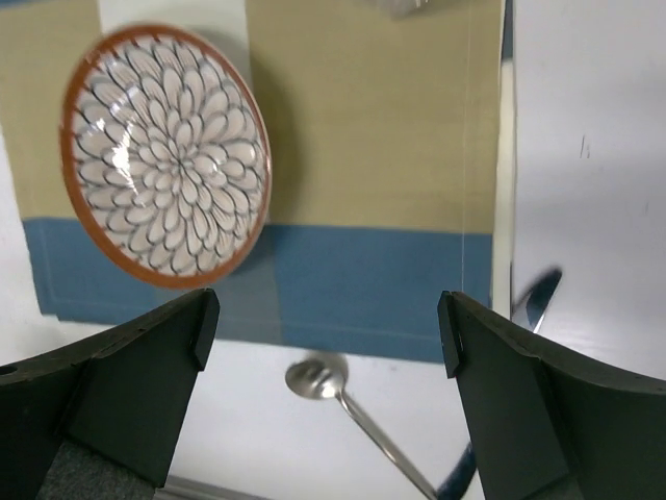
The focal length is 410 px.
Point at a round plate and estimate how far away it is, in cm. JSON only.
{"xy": [164, 150], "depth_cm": 34.9}
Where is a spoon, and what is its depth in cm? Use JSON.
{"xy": [313, 379], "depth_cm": 34.7}
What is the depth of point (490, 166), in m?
0.275
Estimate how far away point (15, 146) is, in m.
0.411
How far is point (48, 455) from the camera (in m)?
0.069
